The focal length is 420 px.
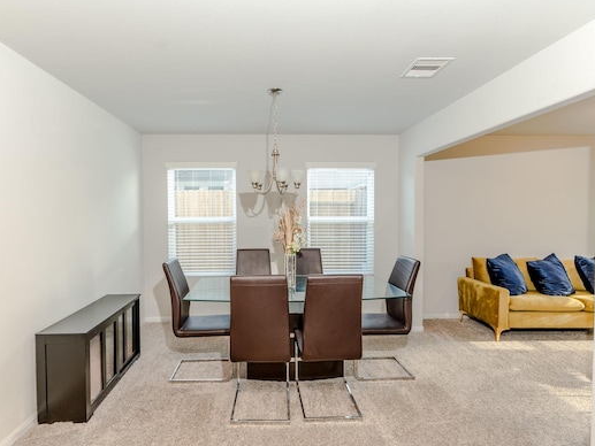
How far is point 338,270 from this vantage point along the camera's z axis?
19.2 feet

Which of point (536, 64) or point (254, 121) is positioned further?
point (254, 121)

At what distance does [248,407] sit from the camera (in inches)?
122

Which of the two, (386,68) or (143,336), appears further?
(143,336)

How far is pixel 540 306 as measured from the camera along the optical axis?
4.92 meters

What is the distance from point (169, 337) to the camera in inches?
189

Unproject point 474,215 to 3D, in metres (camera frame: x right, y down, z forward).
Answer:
(2.41, -0.10, 5.84)

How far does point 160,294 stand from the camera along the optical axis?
18.0ft

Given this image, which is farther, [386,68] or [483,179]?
[483,179]

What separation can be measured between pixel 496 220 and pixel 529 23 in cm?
396

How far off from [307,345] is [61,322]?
6.02 ft

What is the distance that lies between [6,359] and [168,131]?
3428mm

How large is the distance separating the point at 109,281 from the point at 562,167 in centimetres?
594

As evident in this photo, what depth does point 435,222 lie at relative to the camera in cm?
580

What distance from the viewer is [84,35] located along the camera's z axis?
7.55 ft

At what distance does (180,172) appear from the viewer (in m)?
5.53

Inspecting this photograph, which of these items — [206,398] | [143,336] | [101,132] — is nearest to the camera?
[206,398]

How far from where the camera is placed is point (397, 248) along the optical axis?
19.0 ft

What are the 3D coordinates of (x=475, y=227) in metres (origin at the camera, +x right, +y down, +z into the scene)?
(2.43, 0.05, 5.84)

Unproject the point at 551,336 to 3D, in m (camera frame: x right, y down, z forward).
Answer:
(2.97, 1.33, 5.05)

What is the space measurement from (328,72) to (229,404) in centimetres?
259

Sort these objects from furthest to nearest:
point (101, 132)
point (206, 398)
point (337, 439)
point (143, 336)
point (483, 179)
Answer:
point (483, 179)
point (143, 336)
point (101, 132)
point (206, 398)
point (337, 439)

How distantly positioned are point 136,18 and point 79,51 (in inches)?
26.6
